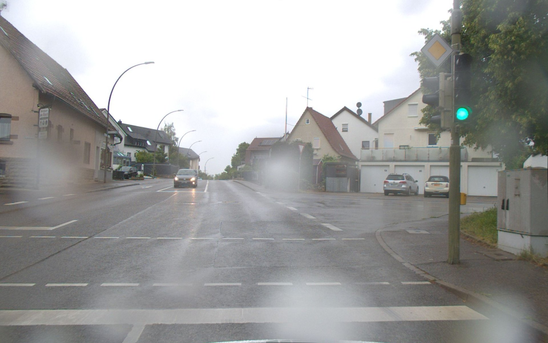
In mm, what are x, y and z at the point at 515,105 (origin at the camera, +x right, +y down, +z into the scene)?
(5441, -1389, 10566)

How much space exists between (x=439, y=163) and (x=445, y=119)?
76.6 ft

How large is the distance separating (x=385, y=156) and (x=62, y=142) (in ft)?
81.2

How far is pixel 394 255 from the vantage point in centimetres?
850

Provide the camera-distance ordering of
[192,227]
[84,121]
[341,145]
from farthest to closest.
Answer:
[341,145] → [84,121] → [192,227]

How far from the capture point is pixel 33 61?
100 feet

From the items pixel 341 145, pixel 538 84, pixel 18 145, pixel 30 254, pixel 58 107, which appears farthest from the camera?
pixel 341 145

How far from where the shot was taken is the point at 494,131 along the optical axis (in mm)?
11126

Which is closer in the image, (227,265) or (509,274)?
(509,274)

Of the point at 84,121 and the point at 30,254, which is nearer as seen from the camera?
the point at 30,254

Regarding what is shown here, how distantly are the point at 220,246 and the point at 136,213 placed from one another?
734 centimetres

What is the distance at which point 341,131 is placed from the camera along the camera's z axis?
72743 millimetres

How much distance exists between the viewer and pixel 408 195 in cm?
3227

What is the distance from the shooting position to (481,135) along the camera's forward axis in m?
11.5

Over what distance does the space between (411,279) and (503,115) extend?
241 inches

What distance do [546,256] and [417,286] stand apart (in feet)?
9.01

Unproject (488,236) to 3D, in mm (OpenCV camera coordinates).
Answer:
(4320, 1328, 9474)

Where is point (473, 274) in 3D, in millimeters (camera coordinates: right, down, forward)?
(2872, 1479, 6774)

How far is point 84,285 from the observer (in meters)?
6.16

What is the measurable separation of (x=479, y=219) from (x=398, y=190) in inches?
827

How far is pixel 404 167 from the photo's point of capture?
3784 cm

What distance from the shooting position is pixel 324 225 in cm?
1301

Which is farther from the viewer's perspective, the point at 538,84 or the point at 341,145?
the point at 341,145
